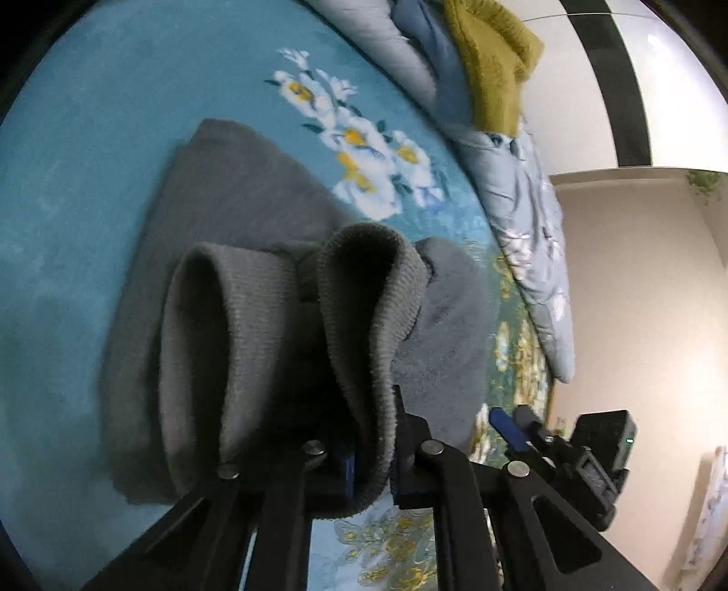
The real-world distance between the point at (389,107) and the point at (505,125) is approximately 7 inches.
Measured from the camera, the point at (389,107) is 9 inches away.
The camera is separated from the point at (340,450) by 3 inches.
